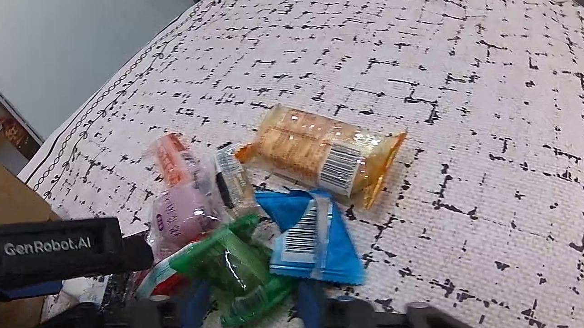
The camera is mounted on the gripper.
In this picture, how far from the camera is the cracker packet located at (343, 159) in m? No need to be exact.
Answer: About 0.17 metres.
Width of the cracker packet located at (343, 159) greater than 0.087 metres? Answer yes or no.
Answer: No.
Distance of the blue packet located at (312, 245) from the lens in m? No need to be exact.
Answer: About 0.15 metres.
